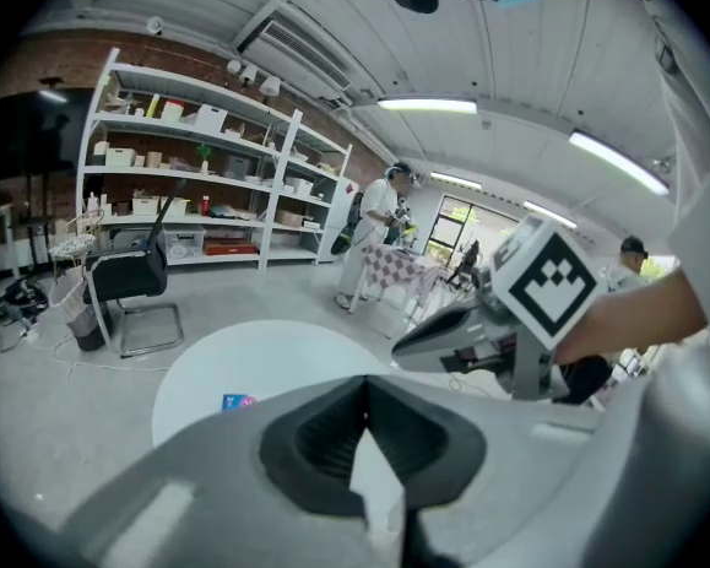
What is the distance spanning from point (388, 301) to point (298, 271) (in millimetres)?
1393

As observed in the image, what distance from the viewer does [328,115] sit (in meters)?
2.555

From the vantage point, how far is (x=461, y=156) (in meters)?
3.052

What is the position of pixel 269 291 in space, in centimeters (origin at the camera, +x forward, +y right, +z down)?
(194.1, -95.1, 8.1)

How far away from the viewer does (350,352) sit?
1.616 feet

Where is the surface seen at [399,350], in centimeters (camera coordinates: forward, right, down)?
(19.2, 4.8, 7.2)

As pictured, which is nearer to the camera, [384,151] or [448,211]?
[384,151]

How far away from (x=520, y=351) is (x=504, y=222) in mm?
6070

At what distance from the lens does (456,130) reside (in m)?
2.287

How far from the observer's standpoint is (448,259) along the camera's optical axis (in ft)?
17.540

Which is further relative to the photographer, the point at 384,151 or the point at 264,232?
the point at 384,151

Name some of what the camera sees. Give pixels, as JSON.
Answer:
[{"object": "black chair", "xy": [130, 281]}]

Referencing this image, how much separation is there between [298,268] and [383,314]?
58.65 inches

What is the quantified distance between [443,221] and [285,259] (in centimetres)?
480.0

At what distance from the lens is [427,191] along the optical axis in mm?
5312

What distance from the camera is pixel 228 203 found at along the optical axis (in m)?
2.174

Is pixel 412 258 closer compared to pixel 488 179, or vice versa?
pixel 412 258

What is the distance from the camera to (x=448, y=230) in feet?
17.205
